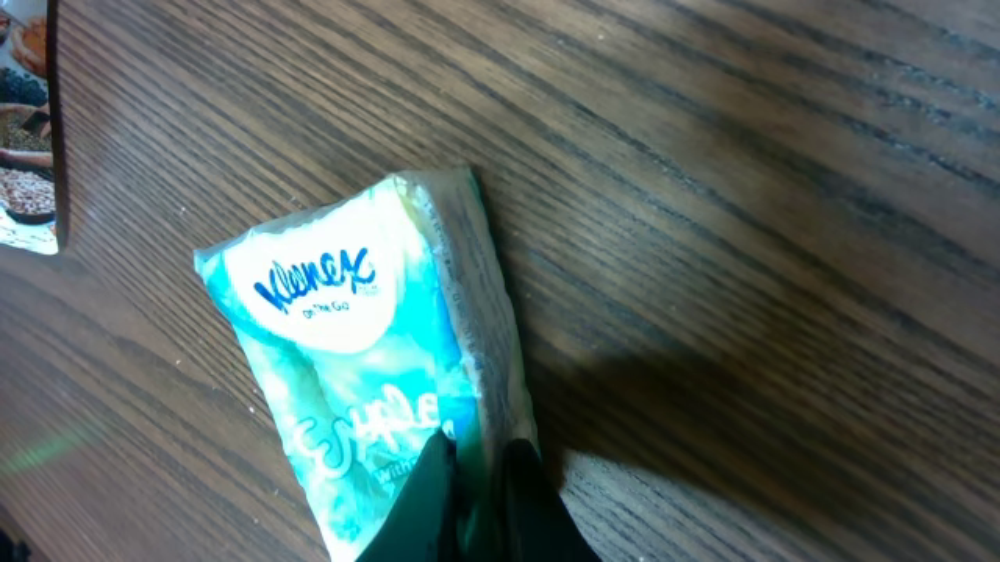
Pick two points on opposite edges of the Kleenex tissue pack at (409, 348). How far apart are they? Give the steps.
Physical size: about 5.3 cm
Edges: (271, 407), (510, 307)
Apparent size = sqrt((510 - 271)^2 + (407 - 307)^2) = 259 px
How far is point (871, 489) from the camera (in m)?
0.079
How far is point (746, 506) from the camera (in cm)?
8.8
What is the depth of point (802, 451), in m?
0.082
